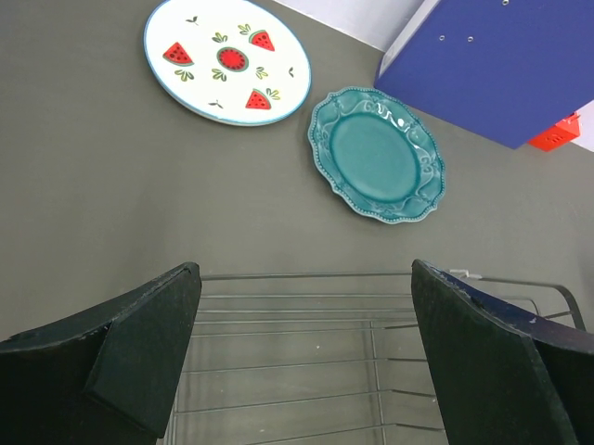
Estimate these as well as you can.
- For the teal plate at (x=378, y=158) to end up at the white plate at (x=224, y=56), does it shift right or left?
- left
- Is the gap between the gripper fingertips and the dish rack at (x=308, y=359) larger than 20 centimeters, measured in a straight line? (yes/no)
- yes
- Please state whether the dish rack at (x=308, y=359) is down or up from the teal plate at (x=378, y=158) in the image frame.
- down
